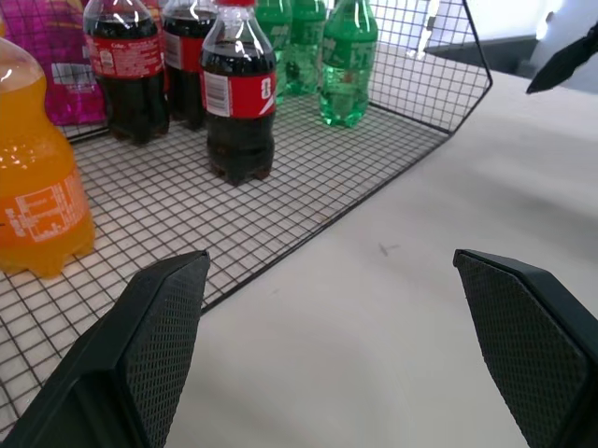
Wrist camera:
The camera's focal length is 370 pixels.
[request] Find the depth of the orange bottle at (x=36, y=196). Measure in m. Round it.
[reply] ~0.20 m
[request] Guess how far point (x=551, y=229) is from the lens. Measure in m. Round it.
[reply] ~0.31 m
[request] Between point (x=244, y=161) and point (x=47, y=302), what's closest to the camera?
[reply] Point (x=47, y=302)
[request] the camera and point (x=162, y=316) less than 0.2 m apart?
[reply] Yes
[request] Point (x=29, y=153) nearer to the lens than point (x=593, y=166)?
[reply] Yes
